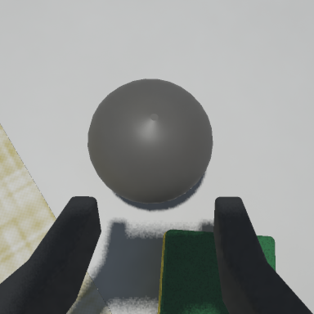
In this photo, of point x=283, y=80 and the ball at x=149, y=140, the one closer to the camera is the ball at x=149, y=140.
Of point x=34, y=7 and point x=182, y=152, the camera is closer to point x=182, y=152.
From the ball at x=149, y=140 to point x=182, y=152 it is 1.6 centimeters.
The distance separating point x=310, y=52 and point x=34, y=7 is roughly 20.9 centimeters.
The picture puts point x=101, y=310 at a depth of 17.4 centimeters.
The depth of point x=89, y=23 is 22.7 centimeters.
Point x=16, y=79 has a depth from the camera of 21.1 centimeters.
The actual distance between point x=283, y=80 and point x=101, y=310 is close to 19.5 centimeters.
